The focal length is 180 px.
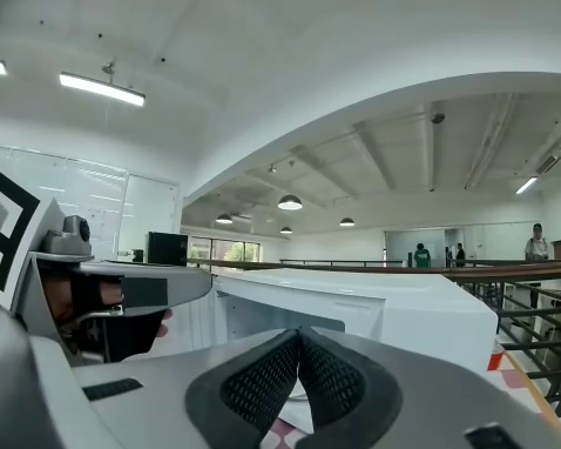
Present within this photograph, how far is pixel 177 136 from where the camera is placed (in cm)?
334.1

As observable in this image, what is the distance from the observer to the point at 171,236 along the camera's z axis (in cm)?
172.7

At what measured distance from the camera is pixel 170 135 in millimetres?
3247

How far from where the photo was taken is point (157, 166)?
3.127 m

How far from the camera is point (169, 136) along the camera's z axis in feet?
10.616

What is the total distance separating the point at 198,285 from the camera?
0.141 metres

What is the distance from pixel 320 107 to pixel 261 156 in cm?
87.4

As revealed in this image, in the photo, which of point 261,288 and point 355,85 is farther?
point 355,85

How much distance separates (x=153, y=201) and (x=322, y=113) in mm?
3315

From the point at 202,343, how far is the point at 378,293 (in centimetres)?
36.8

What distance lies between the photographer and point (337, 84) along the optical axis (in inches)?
50.76

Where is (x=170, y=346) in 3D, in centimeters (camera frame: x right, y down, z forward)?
(-22.8, 23.7, 28.5)

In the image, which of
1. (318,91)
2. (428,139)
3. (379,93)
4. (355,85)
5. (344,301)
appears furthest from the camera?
(428,139)

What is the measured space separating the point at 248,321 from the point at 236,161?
81.48 inches

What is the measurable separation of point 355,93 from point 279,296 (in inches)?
61.36

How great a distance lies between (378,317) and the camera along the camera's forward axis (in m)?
0.152

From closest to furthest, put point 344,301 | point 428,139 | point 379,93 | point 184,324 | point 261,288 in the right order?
1. point 344,301
2. point 261,288
3. point 184,324
4. point 379,93
5. point 428,139

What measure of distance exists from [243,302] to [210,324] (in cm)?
10.1

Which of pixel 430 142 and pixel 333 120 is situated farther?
pixel 430 142

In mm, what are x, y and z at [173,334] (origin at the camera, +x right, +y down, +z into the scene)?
(-221, 213, 293)

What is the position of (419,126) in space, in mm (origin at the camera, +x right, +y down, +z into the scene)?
(2676, -2023, 2691)

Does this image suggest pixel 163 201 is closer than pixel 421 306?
No

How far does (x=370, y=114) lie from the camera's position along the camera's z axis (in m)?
1.203
